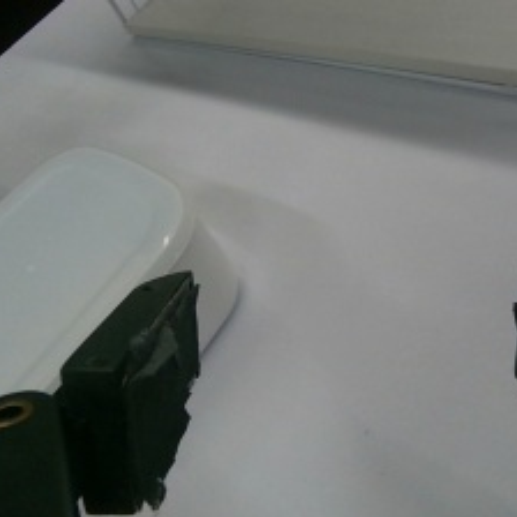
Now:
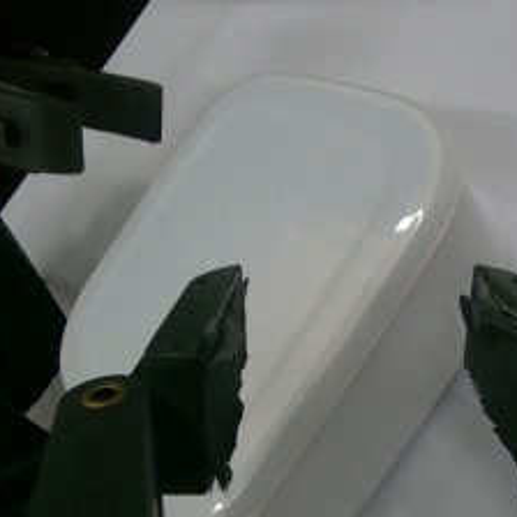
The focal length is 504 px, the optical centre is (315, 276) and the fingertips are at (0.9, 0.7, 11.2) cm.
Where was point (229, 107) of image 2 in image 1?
[58, 166]
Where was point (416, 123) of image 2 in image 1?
[166, 185]
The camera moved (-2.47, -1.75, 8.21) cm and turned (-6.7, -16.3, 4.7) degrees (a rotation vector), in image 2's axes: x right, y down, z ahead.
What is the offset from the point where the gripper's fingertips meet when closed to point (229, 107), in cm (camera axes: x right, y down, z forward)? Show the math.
In image 1: (58, 166)
Lens distortion: small, but the parallax is too slight for a reliable depth
Estimated depth ≈ 16.9 cm
Right of the camera = (x − centre x) × depth / focal length = (229 − 315) × 16.9 / 504 = -2.9 cm
Down from the camera = (y − centre y) × depth / focal length = (107 − 276) × 16.9 / 504 = -5.7 cm
Offset = (right, down, depth) − fingertips = (-2.9, -5.7, 16.9) − (0.9, 0.7, 11.2) = (-3.8, -6.4, 5.7) cm
Between the fingers? no
